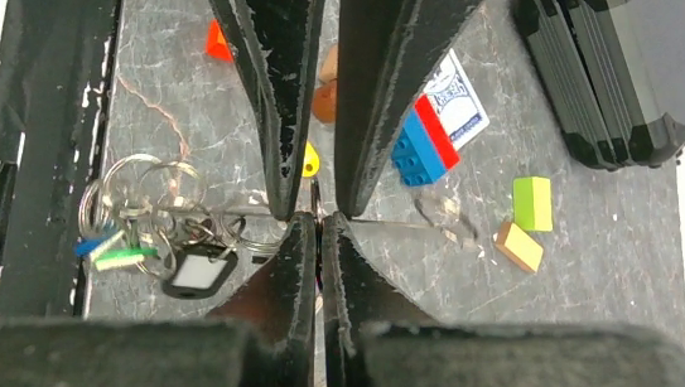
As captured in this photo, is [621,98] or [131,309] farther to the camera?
[621,98]

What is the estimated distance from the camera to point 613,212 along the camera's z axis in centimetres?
62.9

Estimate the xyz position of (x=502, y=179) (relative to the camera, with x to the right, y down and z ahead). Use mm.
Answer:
(154, -14, 529)

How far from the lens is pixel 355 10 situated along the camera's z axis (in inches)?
5.21

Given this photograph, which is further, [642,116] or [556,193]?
[556,193]

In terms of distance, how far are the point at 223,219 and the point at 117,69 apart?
0.118m

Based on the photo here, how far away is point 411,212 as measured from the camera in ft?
1.515

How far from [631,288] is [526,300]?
0.183m

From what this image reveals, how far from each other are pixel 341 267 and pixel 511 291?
0.453m

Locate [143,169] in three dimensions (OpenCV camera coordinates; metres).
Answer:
(-0.127, -0.015, 0.341)

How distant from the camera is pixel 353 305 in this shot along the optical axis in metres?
0.085

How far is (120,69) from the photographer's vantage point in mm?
339

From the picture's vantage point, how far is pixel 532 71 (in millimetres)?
572

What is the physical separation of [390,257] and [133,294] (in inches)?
7.91

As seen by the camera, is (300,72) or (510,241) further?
(510,241)

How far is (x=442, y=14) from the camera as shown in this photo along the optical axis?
10.5cm

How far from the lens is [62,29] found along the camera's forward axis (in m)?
0.320

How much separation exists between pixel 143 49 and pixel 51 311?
170mm

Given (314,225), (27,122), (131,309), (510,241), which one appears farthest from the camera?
(510,241)

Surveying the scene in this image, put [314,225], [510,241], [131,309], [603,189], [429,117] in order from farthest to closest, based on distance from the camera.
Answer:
1. [603,189]
2. [510,241]
3. [429,117]
4. [131,309]
5. [314,225]

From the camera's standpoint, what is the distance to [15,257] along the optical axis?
0.299m

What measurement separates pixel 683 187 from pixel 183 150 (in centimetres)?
66.7

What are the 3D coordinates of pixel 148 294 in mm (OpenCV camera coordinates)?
(-120, 62, 337)
